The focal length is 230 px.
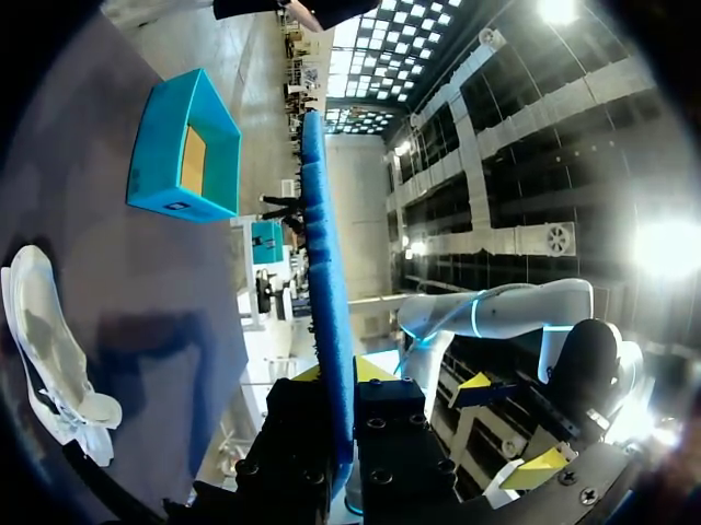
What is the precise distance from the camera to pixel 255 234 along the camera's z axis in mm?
1456

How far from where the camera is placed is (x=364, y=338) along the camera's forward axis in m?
7.878

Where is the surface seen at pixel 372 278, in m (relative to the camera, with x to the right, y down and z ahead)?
(0.914, 0.383, 8.593)

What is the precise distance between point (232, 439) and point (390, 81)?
1030.8cm

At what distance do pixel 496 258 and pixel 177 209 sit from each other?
6.176 m

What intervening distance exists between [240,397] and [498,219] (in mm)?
6321

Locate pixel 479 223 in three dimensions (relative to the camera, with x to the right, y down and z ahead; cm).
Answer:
(343.6, -116.9, 532.3)

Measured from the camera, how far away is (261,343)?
330.2cm

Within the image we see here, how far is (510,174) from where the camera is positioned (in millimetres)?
4199

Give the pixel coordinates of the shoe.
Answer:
(49, 340)

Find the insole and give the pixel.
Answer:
[325,275]

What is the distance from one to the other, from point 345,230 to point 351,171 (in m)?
2.345

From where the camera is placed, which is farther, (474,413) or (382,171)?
(382,171)

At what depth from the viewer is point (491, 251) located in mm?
5047

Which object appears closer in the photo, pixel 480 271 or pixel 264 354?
pixel 264 354

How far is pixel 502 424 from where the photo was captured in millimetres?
3980

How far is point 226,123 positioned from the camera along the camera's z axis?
0.527 metres

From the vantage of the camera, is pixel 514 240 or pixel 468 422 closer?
pixel 514 240

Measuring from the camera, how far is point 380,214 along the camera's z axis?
860.6 cm
